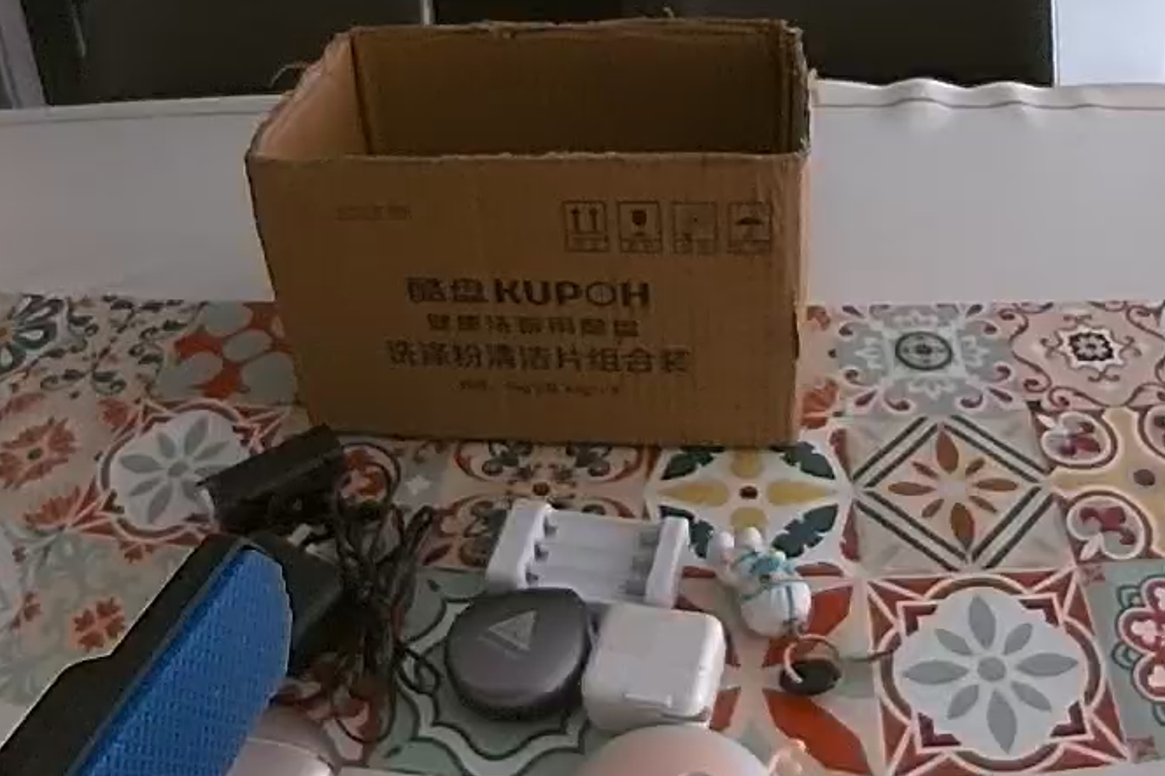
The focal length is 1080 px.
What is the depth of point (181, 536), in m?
0.436
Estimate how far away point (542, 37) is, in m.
0.528
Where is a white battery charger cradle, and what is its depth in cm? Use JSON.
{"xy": [584, 550], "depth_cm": 43.0}
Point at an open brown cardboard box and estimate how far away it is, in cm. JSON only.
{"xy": [540, 253], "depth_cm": 43.0}
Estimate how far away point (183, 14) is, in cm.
88.8
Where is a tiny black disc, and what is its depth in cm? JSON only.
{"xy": [815, 673], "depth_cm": 37.8}
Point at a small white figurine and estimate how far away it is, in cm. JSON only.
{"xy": [762, 585], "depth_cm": 39.2}
